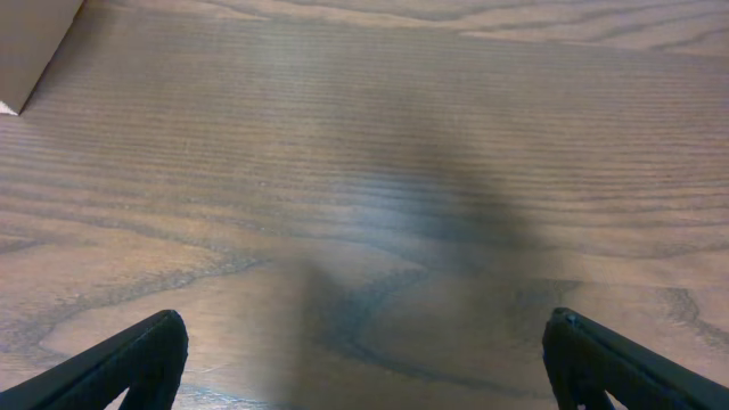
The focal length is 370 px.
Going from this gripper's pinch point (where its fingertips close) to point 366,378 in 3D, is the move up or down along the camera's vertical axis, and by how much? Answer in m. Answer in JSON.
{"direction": "down", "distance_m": 0.043}

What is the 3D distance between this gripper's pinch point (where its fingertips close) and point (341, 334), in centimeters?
8.1

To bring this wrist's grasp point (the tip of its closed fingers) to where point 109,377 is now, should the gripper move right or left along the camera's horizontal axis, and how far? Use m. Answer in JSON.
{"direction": "left", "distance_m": 0.047}

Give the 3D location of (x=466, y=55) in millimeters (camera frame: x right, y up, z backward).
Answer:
(74, 104, -259)

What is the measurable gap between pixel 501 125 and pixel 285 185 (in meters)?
0.138

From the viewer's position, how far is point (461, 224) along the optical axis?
0.199m

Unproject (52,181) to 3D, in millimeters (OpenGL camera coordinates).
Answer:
(-168, 12, -200)

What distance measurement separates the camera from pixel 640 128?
236 mm

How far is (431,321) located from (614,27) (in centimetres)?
27.1

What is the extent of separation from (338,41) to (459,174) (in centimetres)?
13.0

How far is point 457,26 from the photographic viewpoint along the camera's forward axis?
0.895 ft

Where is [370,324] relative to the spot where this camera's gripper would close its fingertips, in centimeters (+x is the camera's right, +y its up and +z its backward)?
(0.5, -2.2, -7.9)

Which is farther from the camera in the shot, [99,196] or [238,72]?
[238,72]

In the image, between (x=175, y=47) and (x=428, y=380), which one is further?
(x=175, y=47)

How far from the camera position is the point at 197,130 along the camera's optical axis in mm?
220

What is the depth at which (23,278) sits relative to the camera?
0.576 ft

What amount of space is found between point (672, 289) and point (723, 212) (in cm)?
6.6

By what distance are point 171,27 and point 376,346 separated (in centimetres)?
25.3

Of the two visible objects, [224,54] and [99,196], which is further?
[224,54]

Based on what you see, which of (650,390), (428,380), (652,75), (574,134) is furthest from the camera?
(652,75)

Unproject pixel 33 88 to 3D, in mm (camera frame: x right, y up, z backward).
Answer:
(-204, 72, -229)

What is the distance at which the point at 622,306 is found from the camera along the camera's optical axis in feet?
0.598

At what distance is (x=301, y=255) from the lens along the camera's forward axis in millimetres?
187

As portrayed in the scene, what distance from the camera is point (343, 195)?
20.4cm

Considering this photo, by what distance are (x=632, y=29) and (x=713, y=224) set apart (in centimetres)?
16.5

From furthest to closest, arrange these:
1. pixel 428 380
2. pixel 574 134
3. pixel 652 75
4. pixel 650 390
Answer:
1. pixel 652 75
2. pixel 574 134
3. pixel 428 380
4. pixel 650 390

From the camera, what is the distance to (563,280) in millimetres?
187
